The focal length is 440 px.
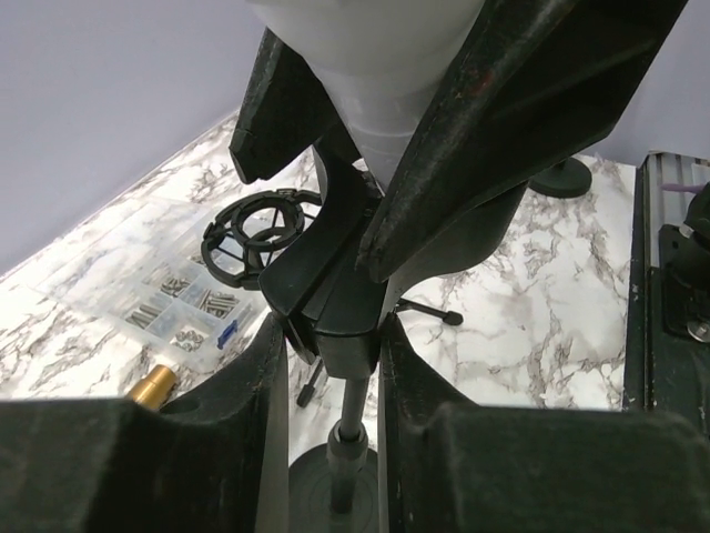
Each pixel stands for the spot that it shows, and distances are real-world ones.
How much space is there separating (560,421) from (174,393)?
455 millimetres

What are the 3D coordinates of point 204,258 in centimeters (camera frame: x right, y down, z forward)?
(-10.8, -1.0, 30.6)

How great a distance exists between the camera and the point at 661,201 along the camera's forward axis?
640 millimetres

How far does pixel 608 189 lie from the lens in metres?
0.666

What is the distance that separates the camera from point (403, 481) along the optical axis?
0.055 meters

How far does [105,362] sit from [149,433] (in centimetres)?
48.4

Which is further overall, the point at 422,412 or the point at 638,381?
the point at 638,381

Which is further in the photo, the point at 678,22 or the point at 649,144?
the point at 649,144

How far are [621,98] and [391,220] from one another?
73 millimetres

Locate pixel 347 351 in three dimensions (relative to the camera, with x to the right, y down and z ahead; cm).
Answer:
(-0.3, 2.1, 11.4)

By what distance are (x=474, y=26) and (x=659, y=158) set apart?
82.4 centimetres

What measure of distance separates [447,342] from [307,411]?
6.51 inches

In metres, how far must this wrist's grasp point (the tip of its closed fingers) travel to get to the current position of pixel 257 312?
0.363

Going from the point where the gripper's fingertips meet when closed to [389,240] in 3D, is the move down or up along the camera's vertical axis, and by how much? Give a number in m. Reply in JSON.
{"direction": "up", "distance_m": 0.025}

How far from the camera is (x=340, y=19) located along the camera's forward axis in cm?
6.4

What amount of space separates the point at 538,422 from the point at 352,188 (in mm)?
103

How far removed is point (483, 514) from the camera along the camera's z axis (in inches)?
1.15

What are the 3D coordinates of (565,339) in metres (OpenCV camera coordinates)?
(0.227, 0.074, 0.474)

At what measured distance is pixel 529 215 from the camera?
62.1 centimetres

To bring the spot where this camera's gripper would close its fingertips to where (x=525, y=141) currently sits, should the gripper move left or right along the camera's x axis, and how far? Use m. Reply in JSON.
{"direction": "right", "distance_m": 0.048}

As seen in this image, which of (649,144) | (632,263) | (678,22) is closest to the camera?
(632,263)

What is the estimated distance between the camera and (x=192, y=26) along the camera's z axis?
0.695 m

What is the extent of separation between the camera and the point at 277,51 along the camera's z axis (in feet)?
0.302

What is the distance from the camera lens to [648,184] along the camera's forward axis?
0.673 meters

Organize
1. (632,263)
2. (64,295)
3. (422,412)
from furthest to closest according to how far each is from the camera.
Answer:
(632,263) → (64,295) → (422,412)

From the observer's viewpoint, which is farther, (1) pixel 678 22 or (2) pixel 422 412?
(1) pixel 678 22

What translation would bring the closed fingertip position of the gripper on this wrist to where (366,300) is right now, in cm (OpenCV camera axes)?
(0.9, -1.1, -3.7)
